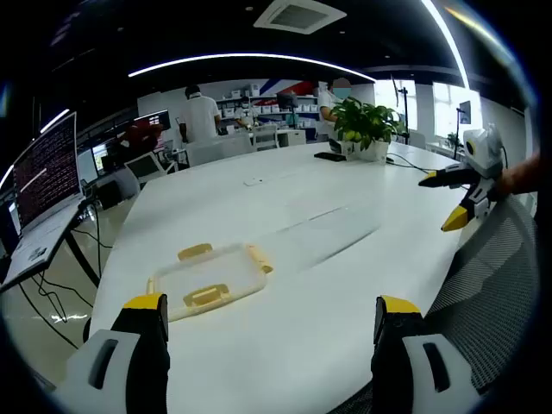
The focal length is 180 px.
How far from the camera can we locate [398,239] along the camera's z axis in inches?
11.23

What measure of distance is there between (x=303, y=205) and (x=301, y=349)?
1.086ft

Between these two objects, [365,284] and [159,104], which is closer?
[365,284]

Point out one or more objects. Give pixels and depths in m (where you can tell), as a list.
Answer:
- laptop (47, 185)
- large white table (285, 234): 0.342 m
- clear plastic food container (209, 278)
- potted plant (366, 124): 0.703 m

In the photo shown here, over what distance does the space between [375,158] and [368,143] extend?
0.081m

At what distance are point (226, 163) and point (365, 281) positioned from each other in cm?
92.1

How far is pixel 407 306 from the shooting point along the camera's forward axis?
74mm

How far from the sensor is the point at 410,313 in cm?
6.7

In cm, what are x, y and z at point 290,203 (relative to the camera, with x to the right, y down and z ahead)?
(4.3, -2.6, 45.5)

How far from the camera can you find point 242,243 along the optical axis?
12.83 inches

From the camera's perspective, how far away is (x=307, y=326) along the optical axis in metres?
0.178

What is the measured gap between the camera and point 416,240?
274 millimetres

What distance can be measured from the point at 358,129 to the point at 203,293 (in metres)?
0.890

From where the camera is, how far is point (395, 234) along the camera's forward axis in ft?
0.987

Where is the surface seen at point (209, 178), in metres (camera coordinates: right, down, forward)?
(-0.277, -0.153, 0.747)

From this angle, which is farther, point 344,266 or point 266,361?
point 344,266

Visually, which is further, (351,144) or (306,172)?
(351,144)

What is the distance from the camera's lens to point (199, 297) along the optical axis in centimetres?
19.1
